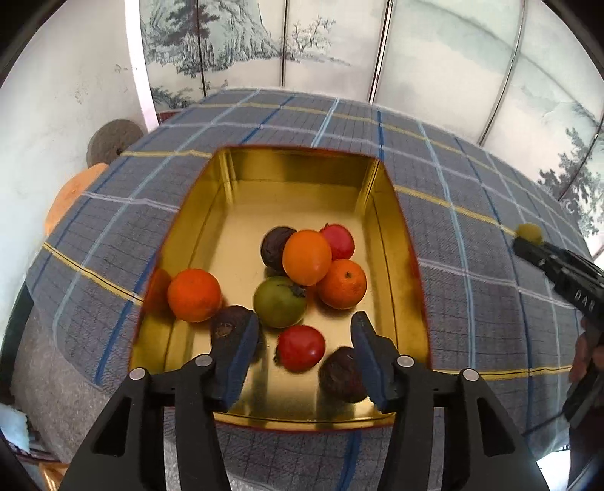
So how far away from us is the gold tin @ x=298, y=181 in this picture? In centimeters, please. ~25.4cm
the depth at the surface at x=423, y=158? In centimeters, please. ~33.2cm
Find the depth of the red tomato @ x=301, y=347. In centimeters, please. ~13.3cm
How far from the camera would you say the surface at x=236, y=268 is? In centimeters, please. ~19.1cm
Determine the distance from the red tomato @ x=301, y=347 to the gold tin @ x=298, y=181. In centimeters, please. ~18.4cm
What distance separates the surface at x=211, y=371 from the camera? In centimeters, please. ~7.0cm
please estimate depth for the surface at x=465, y=321
In centimeters, please. ~17.2cm
What depth would a depth sensor at the camera report for the surface at x=251, y=449? In centimeters, please. ~11.2cm
